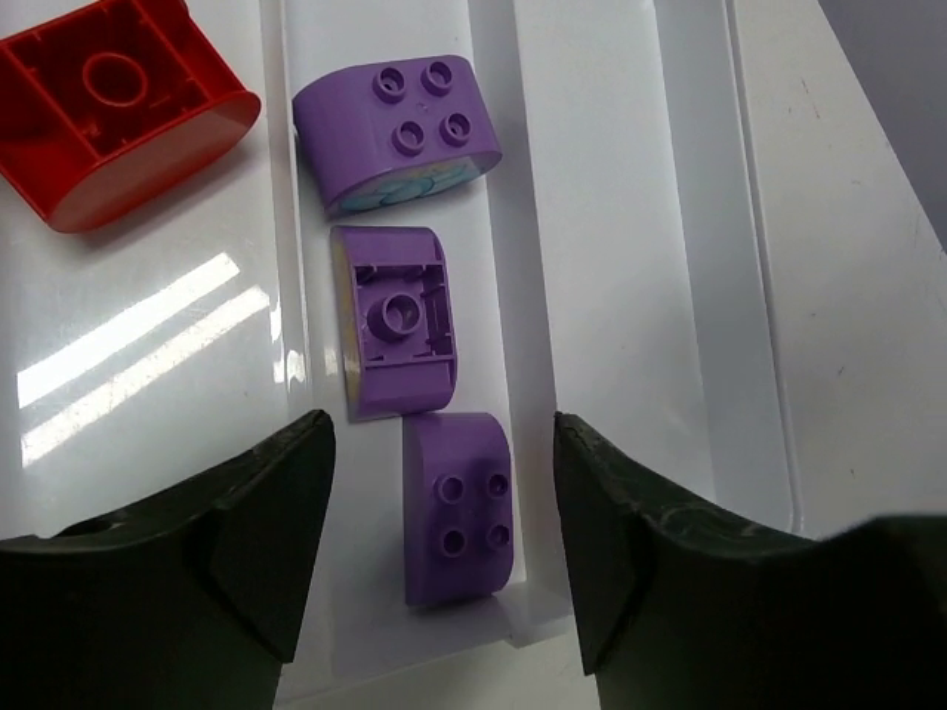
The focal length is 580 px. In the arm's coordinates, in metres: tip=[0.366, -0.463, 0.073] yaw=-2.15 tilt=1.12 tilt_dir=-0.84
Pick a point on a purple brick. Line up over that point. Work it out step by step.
Purple brick: pixel (459, 491)
Spot straight below the gripper: (375, 434)
Gap right in the picture: about 0.021 m
Gap up in the picture: about -0.018 m
Picture right, in the arm's axes = (cos(yaw), sin(yaw)) = (cos(-2.15), sin(-2.15)) = (-0.547, -0.837)
Picture up, in the arm's axes = (-sin(yaw), cos(yaw)) = (0.837, -0.547)
Move = gap right * picture right + gap up * picture up = 0.021 * (-0.547, -0.837) + (-0.018) * (0.837, -0.547) = (-0.027, -0.008) m
Goal = tip + move = (0.366, -0.463) + (-0.027, -0.008) = (0.339, -0.471) m
Distance to move = sqrt((-0.027)^2 + (-0.008)^2) = 0.028 m
Lined up before the move (within 0.02 m)? 0.028 >= 0.02, so no
